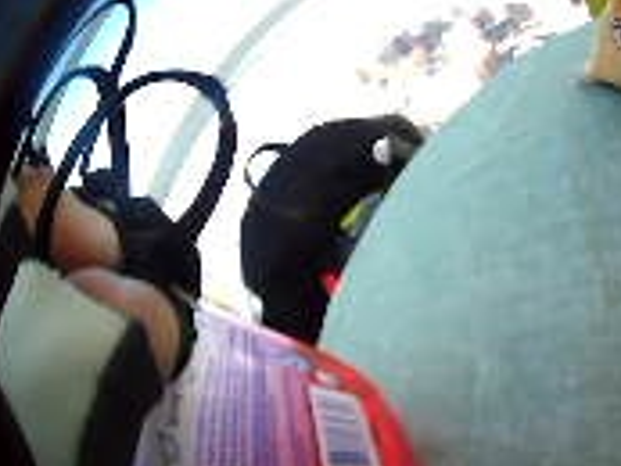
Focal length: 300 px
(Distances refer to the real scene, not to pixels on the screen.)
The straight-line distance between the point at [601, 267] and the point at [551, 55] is 33.3 cm.
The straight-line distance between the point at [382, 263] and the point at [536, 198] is 14.6 cm.
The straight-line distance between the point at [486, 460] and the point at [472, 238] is 12.2 cm.
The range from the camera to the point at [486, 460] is 6.6 cm.
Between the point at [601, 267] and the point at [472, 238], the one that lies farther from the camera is the point at [472, 238].
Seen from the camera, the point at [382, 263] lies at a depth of 24.8 cm.
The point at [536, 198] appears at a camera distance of 12.1 cm.
